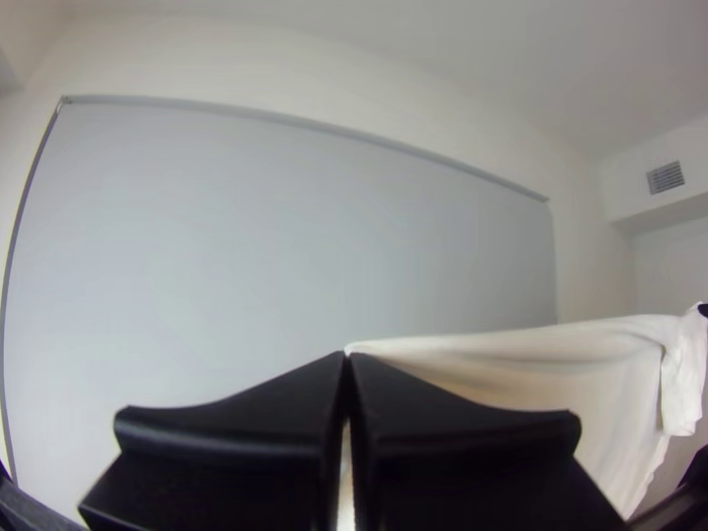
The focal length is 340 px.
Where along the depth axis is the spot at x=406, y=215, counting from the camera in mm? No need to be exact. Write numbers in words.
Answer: nine hundred eighty-nine millimetres
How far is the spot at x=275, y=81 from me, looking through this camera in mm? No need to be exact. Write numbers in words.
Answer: nine hundred thirty-four millimetres
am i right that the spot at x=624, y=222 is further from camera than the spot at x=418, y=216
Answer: yep
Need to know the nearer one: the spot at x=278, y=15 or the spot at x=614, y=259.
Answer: the spot at x=278, y=15
